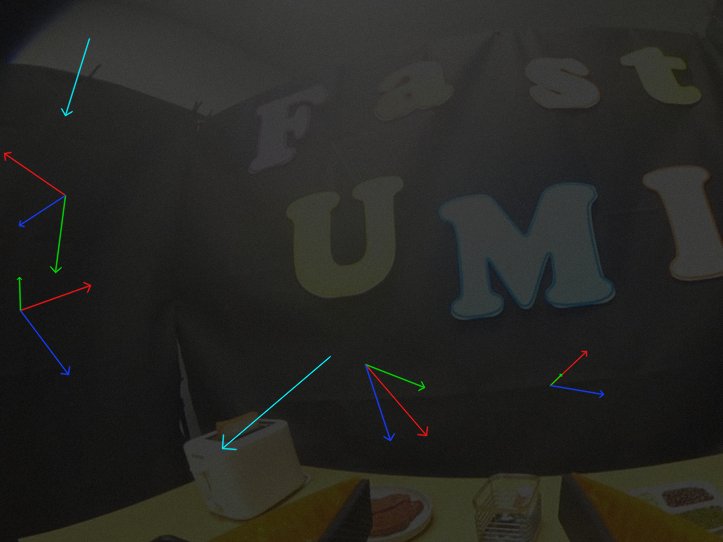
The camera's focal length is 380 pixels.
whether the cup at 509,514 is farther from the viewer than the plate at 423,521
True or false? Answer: False.
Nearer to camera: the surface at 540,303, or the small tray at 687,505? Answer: The small tray at 687,505.
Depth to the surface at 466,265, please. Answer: 76.2 centimeters.
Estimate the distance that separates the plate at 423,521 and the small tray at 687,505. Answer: 37.2 centimeters.
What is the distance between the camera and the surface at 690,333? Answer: 53.5 centimeters.
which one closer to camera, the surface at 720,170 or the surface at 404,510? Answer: The surface at 404,510.
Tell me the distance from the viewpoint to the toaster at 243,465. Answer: 52.6 centimeters.
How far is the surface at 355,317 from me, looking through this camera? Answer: 84.5 centimeters.
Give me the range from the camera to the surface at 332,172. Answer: 95.7 centimeters.
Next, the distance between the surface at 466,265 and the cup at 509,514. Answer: 54.9 centimeters.
